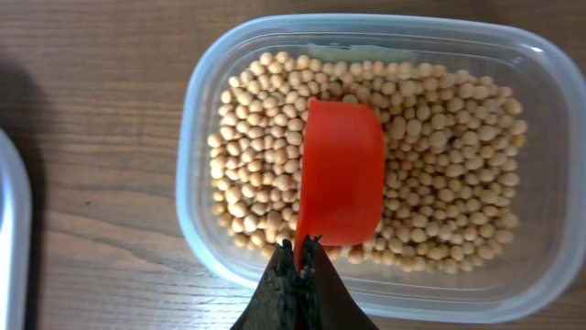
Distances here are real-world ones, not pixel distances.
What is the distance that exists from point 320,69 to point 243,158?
0.179 ft

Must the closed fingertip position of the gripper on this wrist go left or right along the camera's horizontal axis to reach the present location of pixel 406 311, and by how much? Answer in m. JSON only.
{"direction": "right", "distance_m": 0.048}

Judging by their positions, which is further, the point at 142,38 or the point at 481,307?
the point at 142,38

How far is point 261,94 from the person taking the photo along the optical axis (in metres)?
0.138

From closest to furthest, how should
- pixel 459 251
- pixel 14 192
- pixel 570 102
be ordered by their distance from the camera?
pixel 570 102
pixel 459 251
pixel 14 192

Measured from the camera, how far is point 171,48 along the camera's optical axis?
0.666ft

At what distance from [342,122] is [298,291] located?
0.230 ft

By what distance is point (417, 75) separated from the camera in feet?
0.444

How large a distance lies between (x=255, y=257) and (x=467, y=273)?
0.095 metres

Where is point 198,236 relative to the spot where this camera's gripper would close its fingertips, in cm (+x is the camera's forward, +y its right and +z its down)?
(2.9, -3.8, -0.5)

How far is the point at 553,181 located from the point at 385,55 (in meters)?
0.085

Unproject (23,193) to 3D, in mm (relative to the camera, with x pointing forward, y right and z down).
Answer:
(196, -178, 20)

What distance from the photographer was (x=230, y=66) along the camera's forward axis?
0.424 feet

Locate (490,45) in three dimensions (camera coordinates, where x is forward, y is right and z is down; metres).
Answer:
(0.119, 0.081, -0.048)

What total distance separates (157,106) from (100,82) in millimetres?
47

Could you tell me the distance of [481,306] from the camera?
0.380 ft

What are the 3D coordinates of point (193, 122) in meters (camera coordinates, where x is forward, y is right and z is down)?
(0.126, -0.041, -0.017)

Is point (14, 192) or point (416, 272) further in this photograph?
point (14, 192)

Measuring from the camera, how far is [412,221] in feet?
0.469

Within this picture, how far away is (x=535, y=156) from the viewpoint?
0.411 ft

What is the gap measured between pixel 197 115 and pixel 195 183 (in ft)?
0.096

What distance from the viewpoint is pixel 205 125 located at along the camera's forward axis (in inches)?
5.10

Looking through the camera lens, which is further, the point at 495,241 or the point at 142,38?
the point at 142,38

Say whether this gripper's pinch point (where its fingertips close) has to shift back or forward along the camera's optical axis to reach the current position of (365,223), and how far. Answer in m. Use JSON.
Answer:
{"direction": "forward", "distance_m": 0.021}

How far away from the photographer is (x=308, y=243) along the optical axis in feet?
0.289

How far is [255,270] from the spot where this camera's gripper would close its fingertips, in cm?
3.6

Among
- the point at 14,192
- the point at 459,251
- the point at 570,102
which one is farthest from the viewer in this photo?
the point at 14,192
